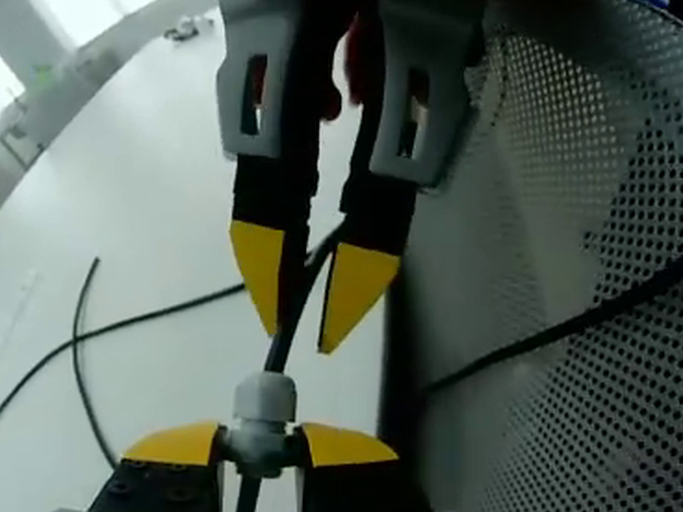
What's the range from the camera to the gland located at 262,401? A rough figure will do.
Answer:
11 cm
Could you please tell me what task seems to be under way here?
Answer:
Threading a cable through a fitting
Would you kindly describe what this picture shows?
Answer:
Two robot grippers with yellow-tipped fingers work over a white table, one pinching a black cable and the other holding a small grey fitting, with a perforated mesh surface on the right.
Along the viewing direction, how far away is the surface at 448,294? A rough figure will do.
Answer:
29 cm
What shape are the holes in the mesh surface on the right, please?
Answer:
Small and round
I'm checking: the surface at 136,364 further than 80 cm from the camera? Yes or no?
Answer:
No
